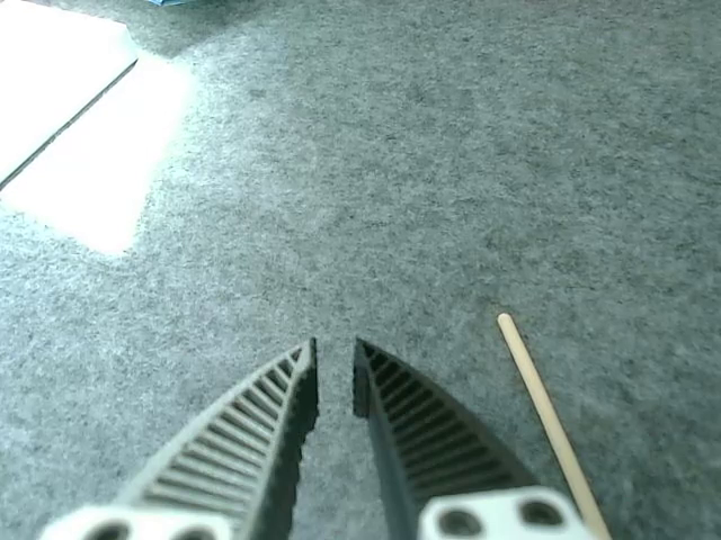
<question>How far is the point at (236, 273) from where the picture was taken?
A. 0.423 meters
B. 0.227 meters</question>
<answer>B</answer>
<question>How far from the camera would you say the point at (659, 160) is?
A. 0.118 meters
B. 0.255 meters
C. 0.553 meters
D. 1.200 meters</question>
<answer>B</answer>
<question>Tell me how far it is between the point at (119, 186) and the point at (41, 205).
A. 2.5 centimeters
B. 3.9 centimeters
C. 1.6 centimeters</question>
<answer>B</answer>
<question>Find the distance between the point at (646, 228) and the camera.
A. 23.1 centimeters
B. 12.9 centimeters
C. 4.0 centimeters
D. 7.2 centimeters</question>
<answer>A</answer>
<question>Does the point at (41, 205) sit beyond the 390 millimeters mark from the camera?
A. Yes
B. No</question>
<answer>B</answer>
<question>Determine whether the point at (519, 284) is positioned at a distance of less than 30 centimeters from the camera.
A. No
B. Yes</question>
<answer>B</answer>
